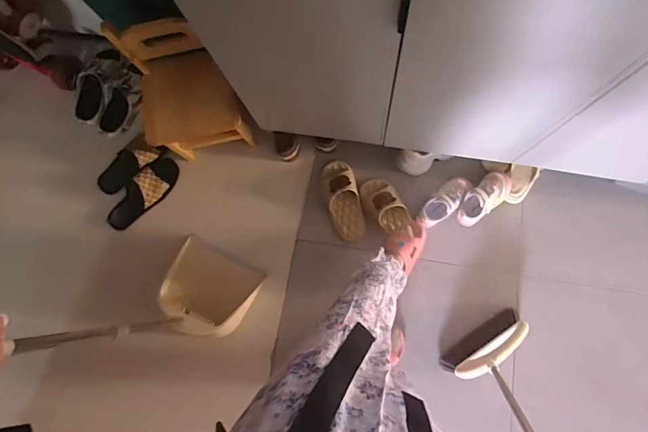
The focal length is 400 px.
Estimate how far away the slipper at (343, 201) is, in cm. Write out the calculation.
Edges: (333, 160), (352, 242)
Real span across the view ~ 26.1 cm
Apparent span = sqrt((352 - 333)**2 + (242 - 160)**2) = 84 px
Depth = focal length * real span / apparent span = 400 * 26.1 / 84 = 124.3 cm
